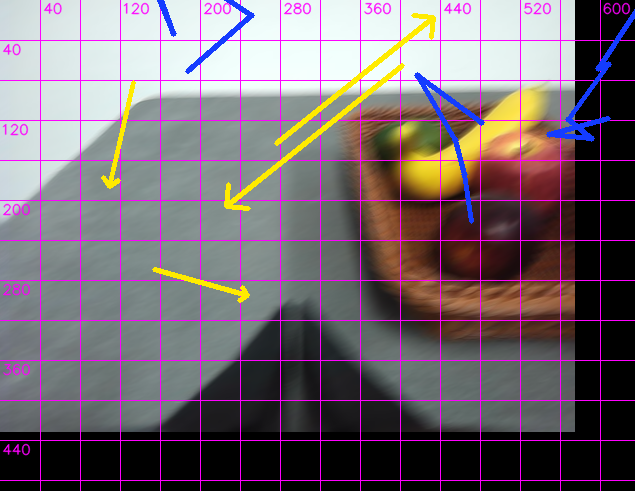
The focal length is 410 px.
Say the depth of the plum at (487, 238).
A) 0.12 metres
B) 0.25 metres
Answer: B
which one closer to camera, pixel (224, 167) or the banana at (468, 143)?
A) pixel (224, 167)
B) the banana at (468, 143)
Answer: B
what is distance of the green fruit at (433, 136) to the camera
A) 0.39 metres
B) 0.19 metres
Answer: A
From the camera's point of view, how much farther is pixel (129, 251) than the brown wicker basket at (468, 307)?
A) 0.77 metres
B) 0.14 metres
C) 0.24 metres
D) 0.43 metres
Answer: B
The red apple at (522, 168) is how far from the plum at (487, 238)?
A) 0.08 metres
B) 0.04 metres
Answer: A
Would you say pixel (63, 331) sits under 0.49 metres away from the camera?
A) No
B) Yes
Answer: B
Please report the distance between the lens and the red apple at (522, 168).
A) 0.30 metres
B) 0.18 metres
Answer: A
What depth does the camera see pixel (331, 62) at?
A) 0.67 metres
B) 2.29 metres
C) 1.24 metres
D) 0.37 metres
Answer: A
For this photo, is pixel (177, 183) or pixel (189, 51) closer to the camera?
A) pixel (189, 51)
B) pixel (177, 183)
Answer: B
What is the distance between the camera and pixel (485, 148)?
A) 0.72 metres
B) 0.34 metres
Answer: B
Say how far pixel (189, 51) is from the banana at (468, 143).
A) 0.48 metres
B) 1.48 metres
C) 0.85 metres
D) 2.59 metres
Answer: A
